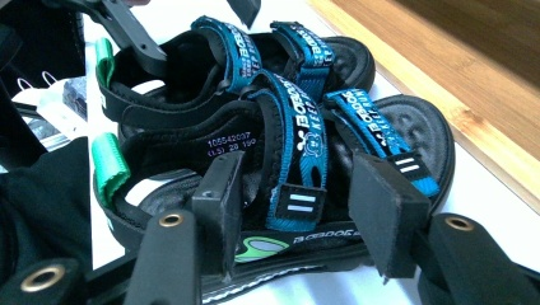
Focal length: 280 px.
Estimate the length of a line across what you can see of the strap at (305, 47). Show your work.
True size ≈ 4.9 cm
Endpoints: (294, 23), (323, 88)
Apparent size = √((323 - 294)² + (88 - 23)²) = 71 px
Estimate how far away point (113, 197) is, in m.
0.086
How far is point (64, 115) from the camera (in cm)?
98.9
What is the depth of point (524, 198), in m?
0.155
